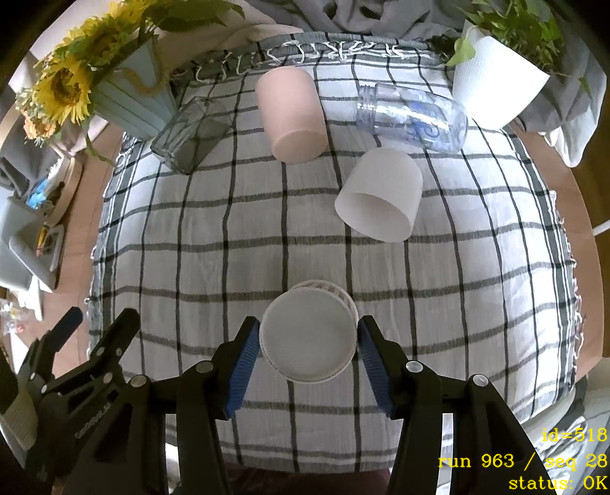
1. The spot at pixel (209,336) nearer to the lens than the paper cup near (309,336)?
no
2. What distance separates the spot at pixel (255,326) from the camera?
11 cm
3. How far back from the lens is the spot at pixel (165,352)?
21 cm
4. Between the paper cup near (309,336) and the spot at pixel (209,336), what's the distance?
14 cm
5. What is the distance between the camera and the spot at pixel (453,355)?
18 cm
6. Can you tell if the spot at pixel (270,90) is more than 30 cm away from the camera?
no
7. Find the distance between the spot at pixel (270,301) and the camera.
21 cm
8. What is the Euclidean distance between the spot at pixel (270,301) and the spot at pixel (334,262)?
7 cm
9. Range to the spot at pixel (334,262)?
21 cm
